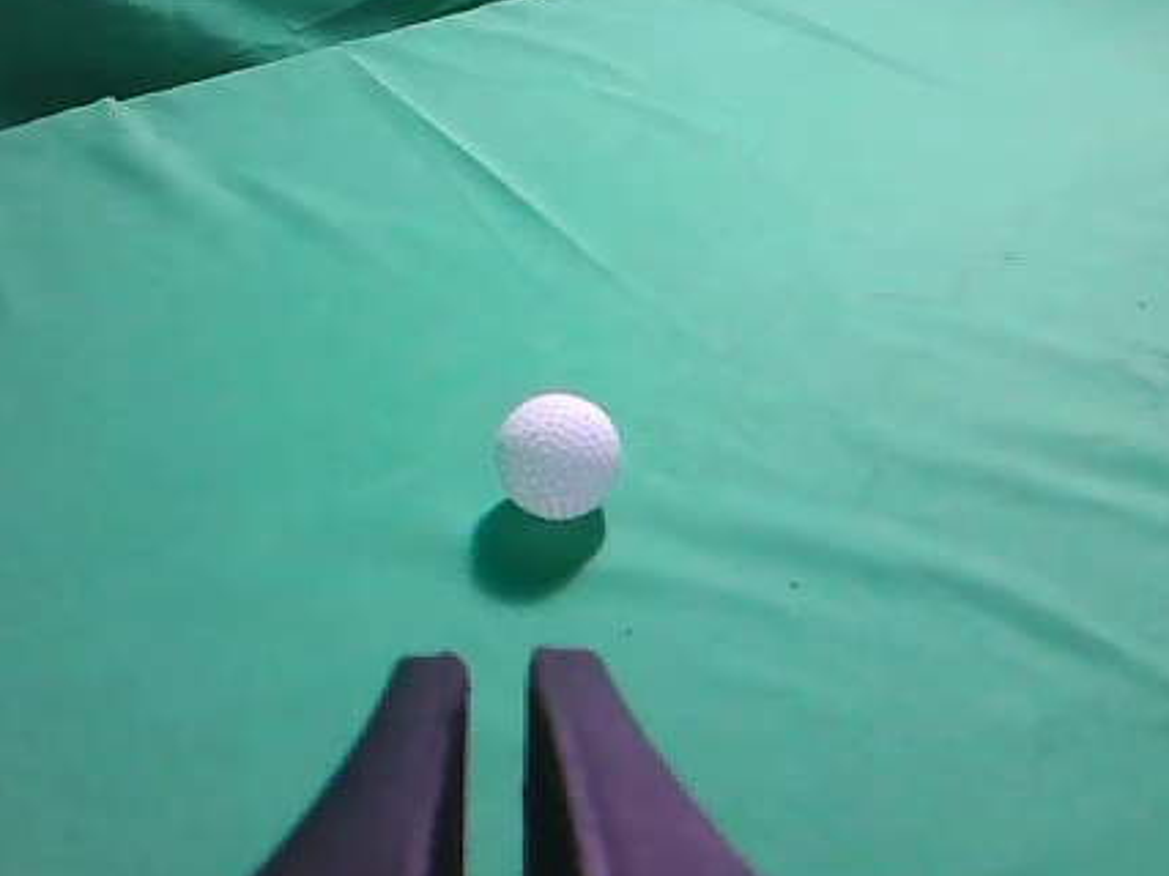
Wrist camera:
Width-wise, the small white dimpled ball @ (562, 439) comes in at 4 centimeters.
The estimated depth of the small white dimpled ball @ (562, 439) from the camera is 41 centimeters.
